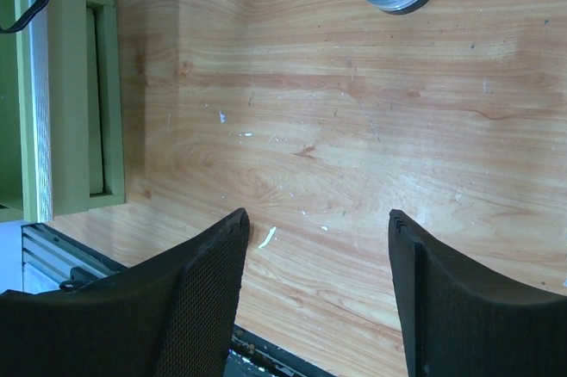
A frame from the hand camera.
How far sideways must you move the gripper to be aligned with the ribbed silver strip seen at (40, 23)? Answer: 26.3 centimeters to the left, more or less.
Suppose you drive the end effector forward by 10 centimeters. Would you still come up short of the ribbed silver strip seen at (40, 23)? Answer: Yes
